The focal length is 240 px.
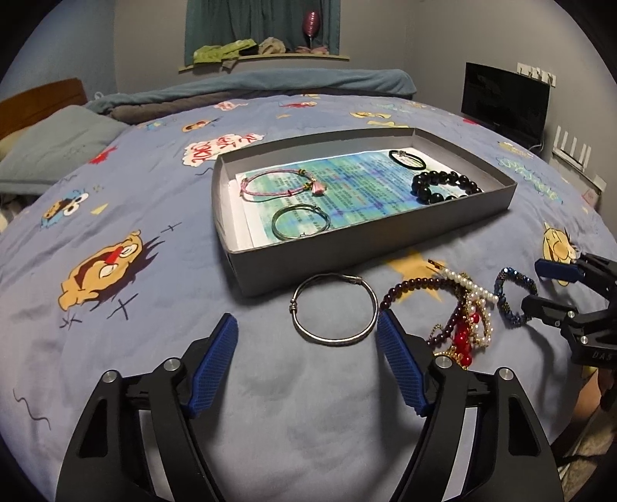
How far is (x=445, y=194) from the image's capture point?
0.222 metres

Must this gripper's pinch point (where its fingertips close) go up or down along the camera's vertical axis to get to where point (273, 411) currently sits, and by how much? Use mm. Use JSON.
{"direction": "down", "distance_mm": 39}

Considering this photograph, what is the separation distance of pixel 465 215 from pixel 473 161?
134 mm

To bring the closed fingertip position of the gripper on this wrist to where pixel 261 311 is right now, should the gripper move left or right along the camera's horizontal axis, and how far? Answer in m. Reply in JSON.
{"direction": "left", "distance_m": 0.026}

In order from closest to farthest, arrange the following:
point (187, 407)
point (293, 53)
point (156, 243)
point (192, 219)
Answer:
point (187, 407) < point (156, 243) < point (192, 219) < point (293, 53)

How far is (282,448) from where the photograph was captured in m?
0.083

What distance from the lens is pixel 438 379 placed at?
0.211 ft

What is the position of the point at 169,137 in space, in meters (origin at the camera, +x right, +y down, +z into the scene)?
(-0.358, -0.305, 0.483)

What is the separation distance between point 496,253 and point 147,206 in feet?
1.182

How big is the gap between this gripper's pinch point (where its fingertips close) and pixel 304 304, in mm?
8

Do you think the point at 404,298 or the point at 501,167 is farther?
the point at 501,167

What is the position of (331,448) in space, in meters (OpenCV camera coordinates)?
(0.011, 0.092, 0.085)

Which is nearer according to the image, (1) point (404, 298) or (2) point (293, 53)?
(1) point (404, 298)

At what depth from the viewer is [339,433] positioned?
0.297 ft

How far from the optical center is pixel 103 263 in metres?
0.157

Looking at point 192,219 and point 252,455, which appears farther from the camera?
point 192,219

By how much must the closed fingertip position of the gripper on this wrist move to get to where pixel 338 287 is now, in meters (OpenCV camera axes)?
(0.018, -0.016, 0.011)

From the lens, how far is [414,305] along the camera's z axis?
5.36 inches

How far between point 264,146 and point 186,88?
102.4 cm

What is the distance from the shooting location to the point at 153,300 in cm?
12.6

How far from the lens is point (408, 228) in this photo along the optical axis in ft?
0.483

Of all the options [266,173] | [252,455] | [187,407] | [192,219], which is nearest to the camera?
[187,407]

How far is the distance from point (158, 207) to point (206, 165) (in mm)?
106

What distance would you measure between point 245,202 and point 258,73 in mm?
1105

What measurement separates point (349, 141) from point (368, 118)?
305mm

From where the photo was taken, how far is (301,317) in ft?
0.422

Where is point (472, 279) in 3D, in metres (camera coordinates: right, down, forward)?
(0.123, 0.018, 0.148)
